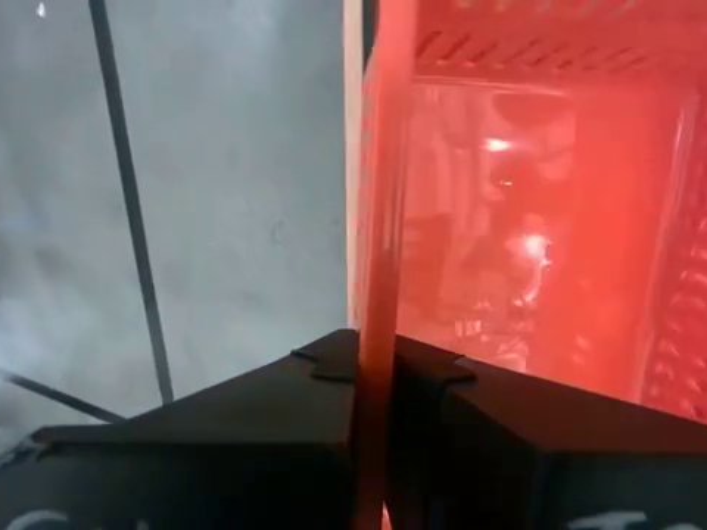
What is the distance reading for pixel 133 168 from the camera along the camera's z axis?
1177 millimetres

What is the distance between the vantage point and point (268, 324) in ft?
3.76

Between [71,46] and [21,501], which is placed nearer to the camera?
[21,501]

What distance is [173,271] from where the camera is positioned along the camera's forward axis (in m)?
1.22

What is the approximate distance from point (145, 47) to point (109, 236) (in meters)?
0.49

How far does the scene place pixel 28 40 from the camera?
115.8cm

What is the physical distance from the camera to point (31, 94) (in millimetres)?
1214

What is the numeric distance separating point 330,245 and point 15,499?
0.99 meters

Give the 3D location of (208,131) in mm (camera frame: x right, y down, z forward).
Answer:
(-325, -297, 1042)

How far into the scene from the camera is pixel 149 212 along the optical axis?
3.902 feet

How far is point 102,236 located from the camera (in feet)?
4.12

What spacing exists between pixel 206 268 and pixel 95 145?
16.92 inches

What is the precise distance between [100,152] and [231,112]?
0.41 meters

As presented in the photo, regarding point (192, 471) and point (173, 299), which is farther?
point (173, 299)

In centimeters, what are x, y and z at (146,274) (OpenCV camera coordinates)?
(-56.3, 2.6, 125.4)

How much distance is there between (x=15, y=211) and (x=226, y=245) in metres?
0.81

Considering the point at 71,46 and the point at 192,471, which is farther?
the point at 71,46

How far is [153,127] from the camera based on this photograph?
1.10m

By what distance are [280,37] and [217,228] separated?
44.6cm

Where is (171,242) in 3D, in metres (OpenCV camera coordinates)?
(-0.466, -0.058, 1.188)

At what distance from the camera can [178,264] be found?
1.20m
